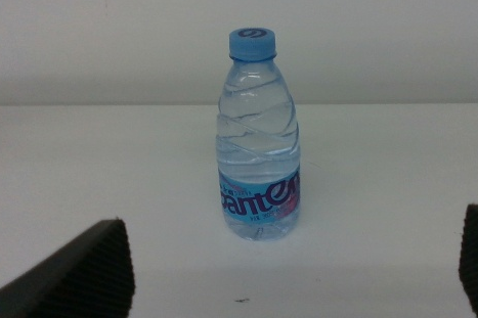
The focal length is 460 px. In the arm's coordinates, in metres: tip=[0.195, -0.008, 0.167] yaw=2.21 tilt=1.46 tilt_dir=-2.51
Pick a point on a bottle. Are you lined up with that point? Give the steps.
Bottle: at (258, 149)
Going straight down, the gripper lands: below the image
Error right in the image: about -0.020 m
Error up in the image: about 0.188 m
Image right, in the arm's axes = (cos(yaw), sin(yaw)) = (cos(2.21), sin(2.21)) = (-0.597, 0.803)
Image up, in the arm's axes = (-sin(yaw), cos(yaw)) = (-0.803, -0.597)
Move = error right * image right + error up * image up = -0.020 * (-0.597, 0.803) + 0.188 * (-0.803, -0.597) = (-0.139, -0.128) m
Target = tip + move = (0.195, -0.008) + (-0.139, -0.128) = (0.056, -0.136) m
Distance to move = sqrt((-0.139)^2 + (-0.128)^2) = 0.189 m
Lined up (within 0.02 m)? 0.189 >= 0.02, so no
